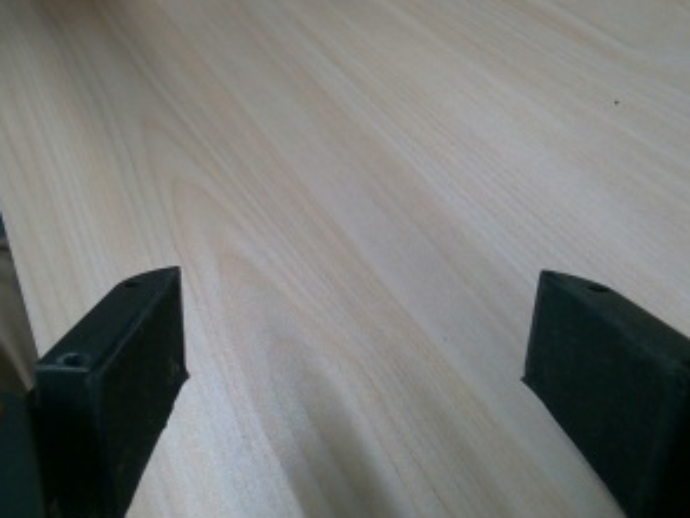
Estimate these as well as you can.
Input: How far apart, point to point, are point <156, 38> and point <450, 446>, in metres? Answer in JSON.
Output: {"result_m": 0.222}
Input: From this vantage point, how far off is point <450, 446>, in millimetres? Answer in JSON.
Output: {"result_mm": 129}
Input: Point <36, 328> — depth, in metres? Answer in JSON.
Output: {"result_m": 0.164}
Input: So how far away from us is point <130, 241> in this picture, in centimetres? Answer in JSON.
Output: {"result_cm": 17.8}
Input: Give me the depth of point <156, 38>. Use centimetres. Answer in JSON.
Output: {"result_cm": 24.0}
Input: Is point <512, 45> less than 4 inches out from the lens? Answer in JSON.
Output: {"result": false}
